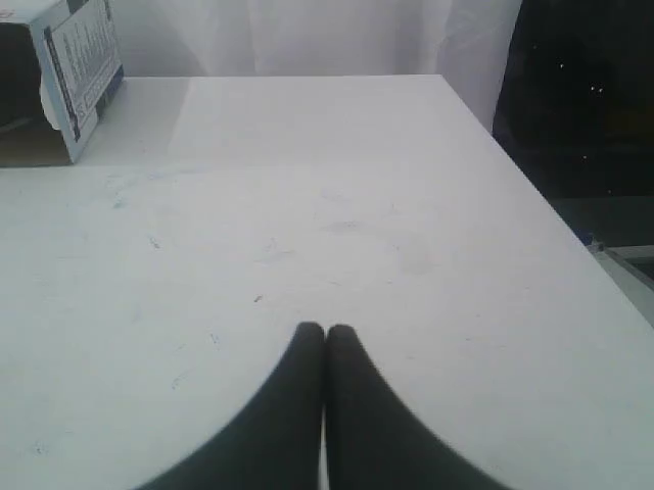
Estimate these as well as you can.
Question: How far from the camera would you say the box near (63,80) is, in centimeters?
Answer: The box near (63,80) is at a depth of 48.3 cm.

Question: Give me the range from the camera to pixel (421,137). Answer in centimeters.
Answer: Relative to the camera, pixel (421,137) sits at a depth of 55.2 cm.

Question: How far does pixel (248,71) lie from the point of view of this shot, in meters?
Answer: The distance from the camera to pixel (248,71) is 0.778 m.

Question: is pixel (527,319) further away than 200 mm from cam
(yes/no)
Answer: Yes

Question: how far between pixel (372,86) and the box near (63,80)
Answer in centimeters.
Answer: distance from pixel (372,86) to the box near (63,80) is roughly 37.6 cm

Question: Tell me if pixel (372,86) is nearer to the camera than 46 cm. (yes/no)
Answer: No

